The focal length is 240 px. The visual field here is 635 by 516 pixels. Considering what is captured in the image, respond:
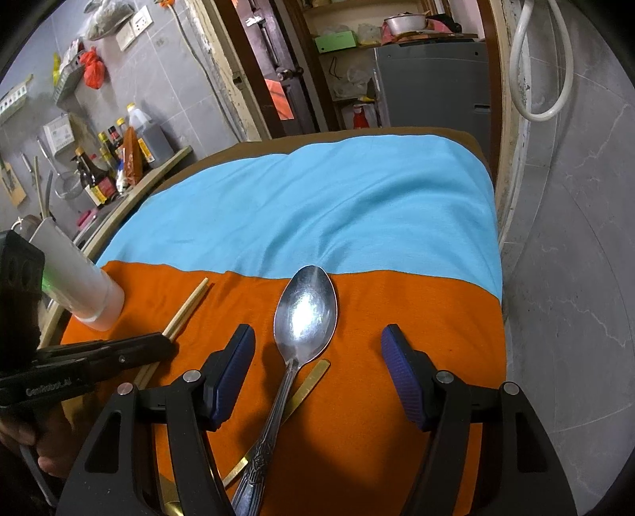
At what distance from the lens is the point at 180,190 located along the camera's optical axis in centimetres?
27.9

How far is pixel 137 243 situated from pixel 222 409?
0.278m

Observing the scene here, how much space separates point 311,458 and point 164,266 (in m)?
0.214

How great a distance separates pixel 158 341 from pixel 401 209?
0.192 m

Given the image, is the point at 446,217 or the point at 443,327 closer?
the point at 443,327

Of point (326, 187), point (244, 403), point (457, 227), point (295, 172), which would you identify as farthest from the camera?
point (295, 172)

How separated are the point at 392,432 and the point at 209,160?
391mm

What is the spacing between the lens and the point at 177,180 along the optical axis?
12.72 inches

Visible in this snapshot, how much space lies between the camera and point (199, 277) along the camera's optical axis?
0.187 m

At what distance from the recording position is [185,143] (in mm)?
641

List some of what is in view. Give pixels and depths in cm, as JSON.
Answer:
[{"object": "bench", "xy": [246, 149], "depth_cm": 30.9}]

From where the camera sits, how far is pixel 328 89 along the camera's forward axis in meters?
1.410

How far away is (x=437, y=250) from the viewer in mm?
139

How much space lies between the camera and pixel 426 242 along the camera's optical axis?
14.4 centimetres

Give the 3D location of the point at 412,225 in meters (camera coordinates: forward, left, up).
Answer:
(0.153, -0.065, 0.027)

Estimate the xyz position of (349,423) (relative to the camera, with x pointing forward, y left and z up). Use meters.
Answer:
(0.094, -0.016, -0.073)

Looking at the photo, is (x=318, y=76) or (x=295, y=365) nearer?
(x=295, y=365)

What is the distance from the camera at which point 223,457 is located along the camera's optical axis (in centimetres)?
9.2
